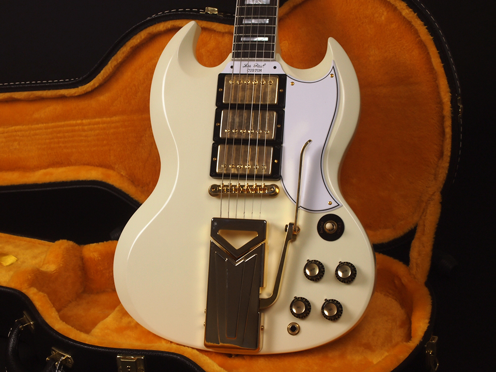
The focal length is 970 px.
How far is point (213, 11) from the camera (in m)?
1.329
